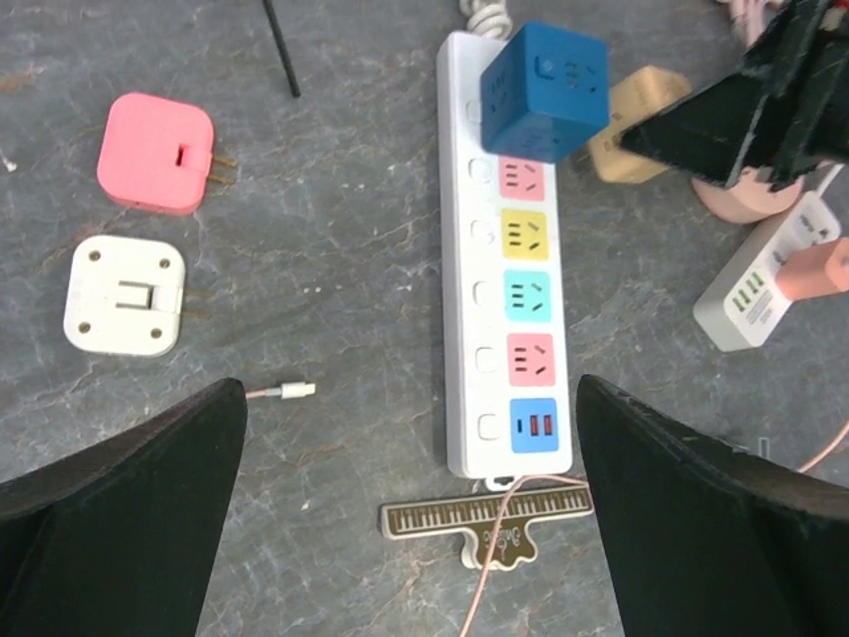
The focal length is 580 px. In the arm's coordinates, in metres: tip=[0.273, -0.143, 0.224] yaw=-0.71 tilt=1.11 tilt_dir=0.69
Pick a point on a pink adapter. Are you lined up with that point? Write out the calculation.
Pink adapter: pixel (157, 153)
Where the gripper would land if lowered straight down: (303, 417)
Gap right in the picture ~ -0.091 m
Gap up in the picture ~ 0.150 m
Picture right, in the arm's axes = (cos(yaw), sin(yaw)) = (cos(-0.71), sin(-0.71)) = (0.758, -0.652)
Picture up, in the arm's axes = (-sin(yaw), cos(yaw)) = (0.652, 0.758)
Move = gap right * picture right + gap up * picture up = -0.091 * (0.758, -0.652) + 0.150 * (0.652, 0.758) = (0.029, 0.173) m
New position = tip + move = (0.273, -0.143) + (0.029, 0.173) = (0.302, 0.030) m
Length of the move = sqrt(0.029**2 + 0.173**2) = 0.175 m
Lined up (within 0.02 m)? 0.175 >= 0.02, so no
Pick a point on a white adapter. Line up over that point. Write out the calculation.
White adapter: pixel (124, 295)
Where the gripper would land if lowered straight down: (303, 417)
Gap right in the picture ~ -0.101 m
Gap up in the picture ~ 0.066 m
Picture right, in the arm's axes = (cos(yaw), sin(yaw)) = (cos(-0.71), sin(-0.71)) = (0.758, -0.652)
Picture up, in the arm's axes = (-sin(yaw), cos(yaw)) = (0.652, 0.758)
Move = gap right * picture right + gap up * picture up = -0.101 * (0.758, -0.652) + 0.066 * (0.652, 0.758) = (-0.034, 0.116) m
New position = tip + move = (0.273, -0.143) + (-0.034, 0.116) = (0.239, -0.027) m
Length of the move = sqrt((-0.034)**2 + 0.116**2) = 0.121 m
Lined up to begin with (within 0.02 m)? 0.121 >= 0.02, so no
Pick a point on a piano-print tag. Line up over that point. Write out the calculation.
Piano-print tag: pixel (488, 514)
Where the gripper would land if lowered straight down: (303, 417)
Gap right in the picture ~ 0.119 m
Gap up in the picture ~ -0.061 m
Picture right, in the arm's axes = (cos(yaw), sin(yaw)) = (cos(-0.71), sin(-0.71)) = (0.758, -0.652)
Picture up, in the arm's axes = (-sin(yaw), cos(yaw)) = (0.652, 0.758)
Move = gap right * picture right + gap up * picture up = 0.119 * (0.758, -0.652) + (-0.061) * (0.652, 0.758) = (0.050, -0.124) m
New position = tip + move = (0.273, -0.143) + (0.050, -0.124) = (0.323, -0.267) m
Length of the move = sqrt(0.050**2 + (-0.124)**2) = 0.134 m
Lined up to begin with (within 0.02 m)? 0.134 >= 0.02, so no
